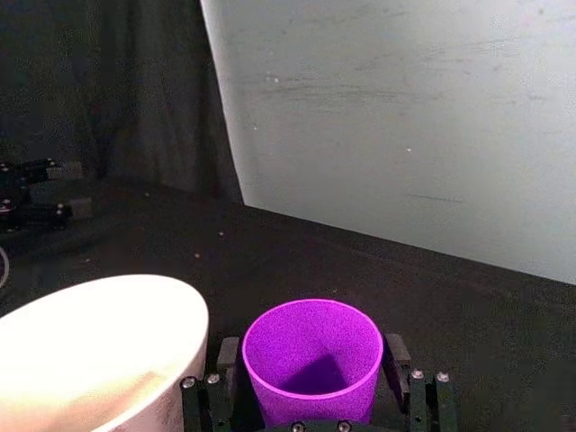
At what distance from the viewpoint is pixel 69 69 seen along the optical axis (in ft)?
2.398

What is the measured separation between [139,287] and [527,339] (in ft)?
0.948

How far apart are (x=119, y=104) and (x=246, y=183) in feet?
1.217

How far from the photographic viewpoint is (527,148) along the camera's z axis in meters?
0.552

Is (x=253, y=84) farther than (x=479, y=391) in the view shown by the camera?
Yes

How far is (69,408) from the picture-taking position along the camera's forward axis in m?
0.223

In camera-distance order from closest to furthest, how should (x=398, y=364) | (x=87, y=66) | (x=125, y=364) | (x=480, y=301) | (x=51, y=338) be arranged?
(x=398, y=364) < (x=51, y=338) < (x=125, y=364) < (x=480, y=301) < (x=87, y=66)

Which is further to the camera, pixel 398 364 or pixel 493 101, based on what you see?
pixel 493 101

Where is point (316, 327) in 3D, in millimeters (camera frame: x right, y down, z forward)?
(13, 51, 164)

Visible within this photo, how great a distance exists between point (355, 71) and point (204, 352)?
63.6 centimetres

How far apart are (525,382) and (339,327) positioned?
0.166 metres

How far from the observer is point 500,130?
567 millimetres

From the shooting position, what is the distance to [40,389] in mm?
214

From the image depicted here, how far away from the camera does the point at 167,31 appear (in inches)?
32.30

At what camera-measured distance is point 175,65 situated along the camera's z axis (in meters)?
0.842

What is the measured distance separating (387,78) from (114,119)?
60.7cm

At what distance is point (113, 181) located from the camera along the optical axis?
0.782 metres

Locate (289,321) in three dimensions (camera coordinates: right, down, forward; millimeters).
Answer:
(1, 48, 162)

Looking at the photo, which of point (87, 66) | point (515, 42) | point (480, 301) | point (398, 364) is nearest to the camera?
point (398, 364)

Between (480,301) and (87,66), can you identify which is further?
(87,66)

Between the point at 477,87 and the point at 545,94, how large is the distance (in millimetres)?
94

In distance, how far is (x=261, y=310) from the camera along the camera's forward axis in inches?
13.17

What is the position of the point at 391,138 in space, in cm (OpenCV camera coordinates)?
(20.1, -15.3, 68.8)
